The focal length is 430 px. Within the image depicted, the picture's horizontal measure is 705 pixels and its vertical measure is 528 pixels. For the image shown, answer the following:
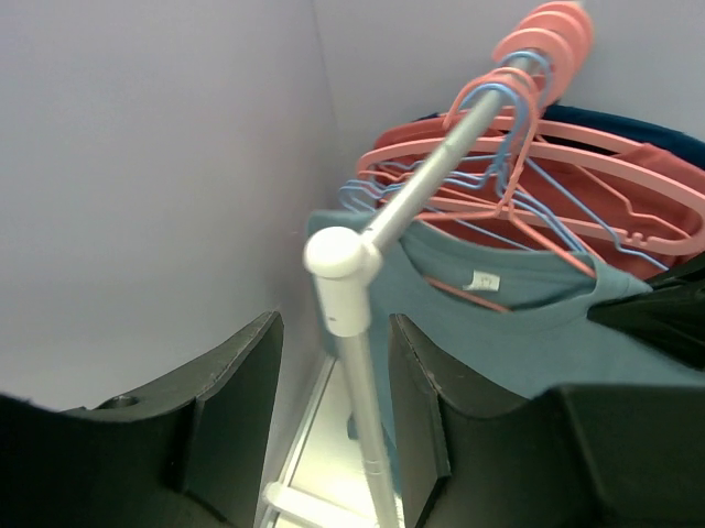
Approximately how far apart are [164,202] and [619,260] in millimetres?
493

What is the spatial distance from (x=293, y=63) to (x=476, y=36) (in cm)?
25.1

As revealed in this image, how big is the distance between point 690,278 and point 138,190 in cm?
41.0

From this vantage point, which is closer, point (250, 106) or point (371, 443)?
point (371, 443)

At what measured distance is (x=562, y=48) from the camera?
38.6 centimetres

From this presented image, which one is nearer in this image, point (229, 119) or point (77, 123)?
point (77, 123)

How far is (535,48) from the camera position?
393mm

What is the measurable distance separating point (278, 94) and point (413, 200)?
14.35 inches

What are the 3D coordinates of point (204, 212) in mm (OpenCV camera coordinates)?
(-145, -58, 433)

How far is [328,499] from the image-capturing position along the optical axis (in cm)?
60.1

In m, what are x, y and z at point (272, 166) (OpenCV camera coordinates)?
(-0.097, -0.134, 0.554)

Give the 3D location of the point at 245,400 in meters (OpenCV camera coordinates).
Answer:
(-0.024, 0.030, 0.100)

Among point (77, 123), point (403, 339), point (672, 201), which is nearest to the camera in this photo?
point (403, 339)

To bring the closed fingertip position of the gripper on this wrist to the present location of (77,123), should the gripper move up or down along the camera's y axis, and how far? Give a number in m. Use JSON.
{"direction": "up", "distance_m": 0.117}

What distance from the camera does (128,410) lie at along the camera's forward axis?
0.064 metres

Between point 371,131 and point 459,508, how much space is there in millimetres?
718

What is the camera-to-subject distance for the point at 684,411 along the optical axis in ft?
0.109

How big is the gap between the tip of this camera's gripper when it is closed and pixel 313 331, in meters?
0.608

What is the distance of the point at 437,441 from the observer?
6.6cm

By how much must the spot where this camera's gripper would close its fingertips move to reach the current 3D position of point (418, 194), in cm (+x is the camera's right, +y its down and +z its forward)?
(4.8, -6.4, 11.3)

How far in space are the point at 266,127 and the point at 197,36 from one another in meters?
0.144

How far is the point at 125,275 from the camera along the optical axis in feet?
1.123

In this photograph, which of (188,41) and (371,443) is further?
(188,41)

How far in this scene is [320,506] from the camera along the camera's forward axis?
0.582 metres

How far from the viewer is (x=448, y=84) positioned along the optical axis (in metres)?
0.636

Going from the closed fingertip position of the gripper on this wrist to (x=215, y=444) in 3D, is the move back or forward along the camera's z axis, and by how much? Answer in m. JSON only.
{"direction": "back", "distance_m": 0.070}

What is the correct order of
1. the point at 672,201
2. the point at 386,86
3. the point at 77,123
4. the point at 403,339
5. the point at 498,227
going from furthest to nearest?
the point at 386,86 > the point at 498,227 > the point at 672,201 > the point at 77,123 > the point at 403,339
